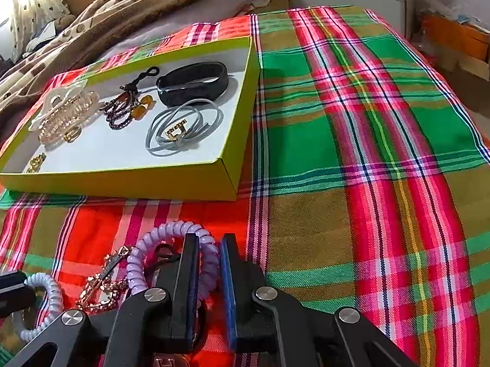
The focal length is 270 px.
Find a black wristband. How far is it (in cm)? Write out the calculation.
Location: (203, 74)
Edge pixels: (157, 88), (228, 78)
Size in the image = √((228 − 157)² + (88 − 78)²) = 72 px
Actual size ≈ 6.1 cm
Depth = focal length × actual size / size in the image = 270 × 6.1 / 72 = 22.9 cm
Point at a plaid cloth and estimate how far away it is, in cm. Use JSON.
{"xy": [377, 201], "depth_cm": 12.0}
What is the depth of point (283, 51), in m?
0.24
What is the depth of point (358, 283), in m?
0.10
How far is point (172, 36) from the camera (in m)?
0.36
